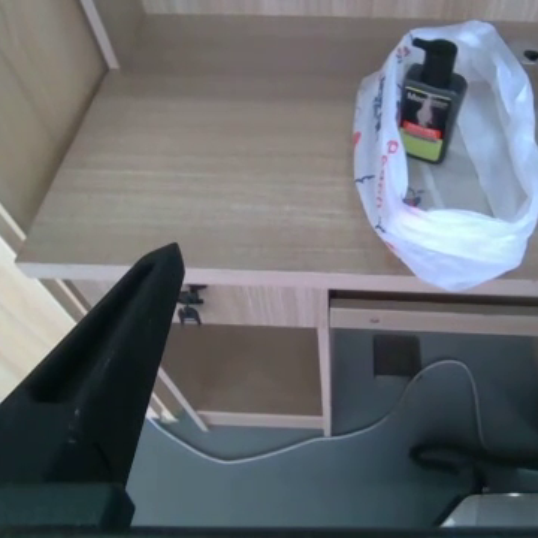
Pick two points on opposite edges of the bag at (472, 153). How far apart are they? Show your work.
Physical size ≈ 18.3 cm
Edge pixels: (355, 173), (536, 143)
Apparent size = √((536 − 355)² + (173 − 143)²) = 183 px
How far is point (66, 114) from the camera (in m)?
0.590
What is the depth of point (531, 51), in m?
0.667
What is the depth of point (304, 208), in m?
0.518
